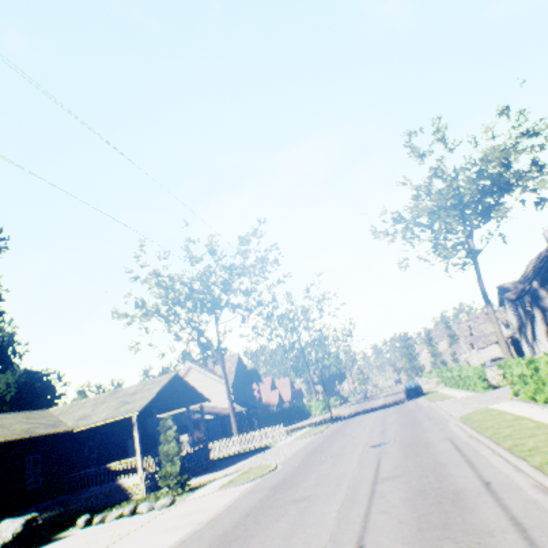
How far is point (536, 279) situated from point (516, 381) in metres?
26.3

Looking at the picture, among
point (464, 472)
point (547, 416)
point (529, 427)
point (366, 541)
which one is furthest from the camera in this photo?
point (547, 416)

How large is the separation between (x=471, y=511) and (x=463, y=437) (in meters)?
8.84

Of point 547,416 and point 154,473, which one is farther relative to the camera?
point 154,473

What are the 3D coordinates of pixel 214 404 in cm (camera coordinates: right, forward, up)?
(-768, 5931, -1659)

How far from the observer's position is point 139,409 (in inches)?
1059

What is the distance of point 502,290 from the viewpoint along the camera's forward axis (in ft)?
164

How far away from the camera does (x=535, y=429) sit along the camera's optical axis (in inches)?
547

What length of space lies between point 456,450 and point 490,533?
7726 millimetres

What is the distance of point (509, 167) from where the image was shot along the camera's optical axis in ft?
116

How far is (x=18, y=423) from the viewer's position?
27.6m

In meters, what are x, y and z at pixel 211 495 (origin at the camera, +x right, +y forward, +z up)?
(-2.53, 19.11, -8.95)

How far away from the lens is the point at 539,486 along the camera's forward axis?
902cm

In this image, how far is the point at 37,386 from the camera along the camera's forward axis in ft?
235

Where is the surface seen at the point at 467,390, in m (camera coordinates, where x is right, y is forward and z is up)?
(15.68, 36.04, -9.20)

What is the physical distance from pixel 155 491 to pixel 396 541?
820 inches

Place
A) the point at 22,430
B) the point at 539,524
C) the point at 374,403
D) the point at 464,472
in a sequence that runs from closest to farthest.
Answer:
1. the point at 539,524
2. the point at 464,472
3. the point at 22,430
4. the point at 374,403

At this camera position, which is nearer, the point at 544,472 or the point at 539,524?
the point at 539,524

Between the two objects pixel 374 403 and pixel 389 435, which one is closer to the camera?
pixel 389 435

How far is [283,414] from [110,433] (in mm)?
39596

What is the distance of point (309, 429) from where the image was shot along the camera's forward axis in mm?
42686

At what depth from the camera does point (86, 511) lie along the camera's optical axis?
26.3m

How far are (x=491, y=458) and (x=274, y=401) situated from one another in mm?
63681
